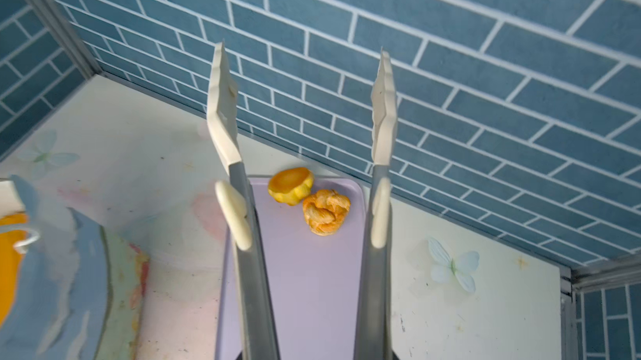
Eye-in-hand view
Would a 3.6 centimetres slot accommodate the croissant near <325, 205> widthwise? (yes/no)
no
